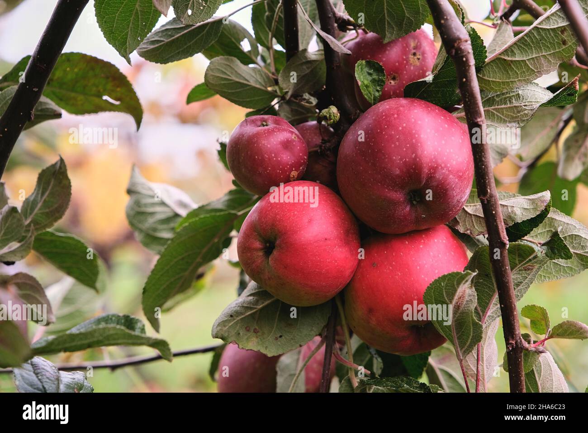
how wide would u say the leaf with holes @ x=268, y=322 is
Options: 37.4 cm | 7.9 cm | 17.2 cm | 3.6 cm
3.6 cm
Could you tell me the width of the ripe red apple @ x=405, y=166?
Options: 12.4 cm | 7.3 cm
7.3 cm
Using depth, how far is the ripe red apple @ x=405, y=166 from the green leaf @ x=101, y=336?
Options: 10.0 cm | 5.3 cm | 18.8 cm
18.8 cm
